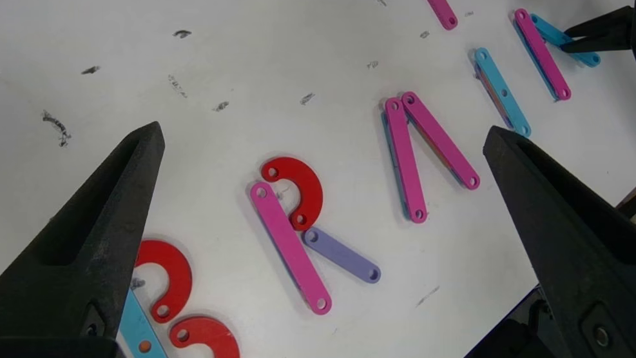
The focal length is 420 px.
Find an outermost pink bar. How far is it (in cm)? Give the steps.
Pixel: (523, 20)
Edge pixels: (518, 10), (566, 99)
Span in the image = sqrt((566 - 518)^2 + (99 - 10)^2) = 101 px
Physical span ≈ 13.0 cm
Distance from the camera = focal length * physical span / span in the image = 420 * 13.0 / 101 = 54.1 cm
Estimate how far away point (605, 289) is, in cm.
7.8
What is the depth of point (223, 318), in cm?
35.1
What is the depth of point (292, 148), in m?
0.40
